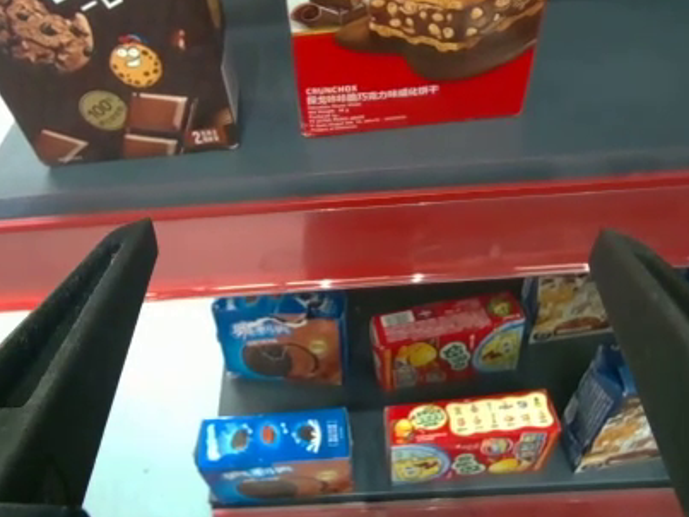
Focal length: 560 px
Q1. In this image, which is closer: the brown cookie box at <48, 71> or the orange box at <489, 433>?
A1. the brown cookie box

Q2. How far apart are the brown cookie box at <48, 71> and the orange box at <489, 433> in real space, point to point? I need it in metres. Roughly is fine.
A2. 0.41m

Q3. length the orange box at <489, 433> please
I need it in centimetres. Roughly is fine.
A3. 14cm

